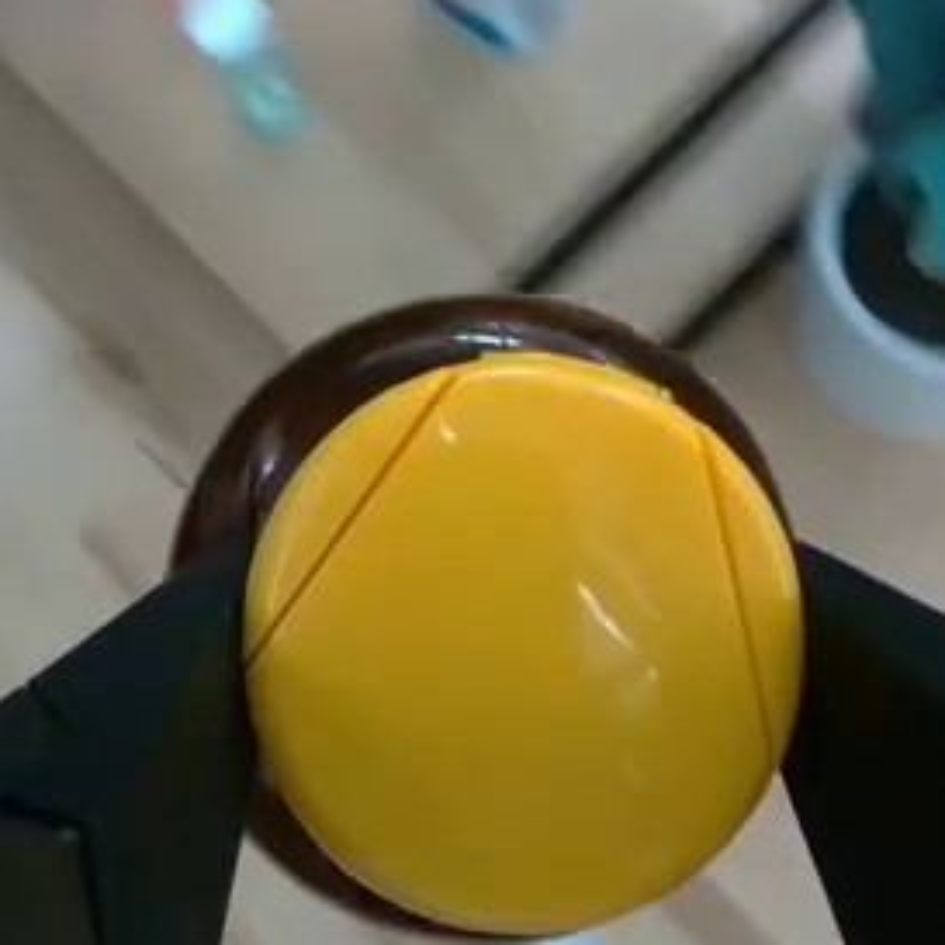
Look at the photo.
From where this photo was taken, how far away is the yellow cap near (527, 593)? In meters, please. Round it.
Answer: Around 0.09 meters
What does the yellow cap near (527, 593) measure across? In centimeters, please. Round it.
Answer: Around 4 centimeters
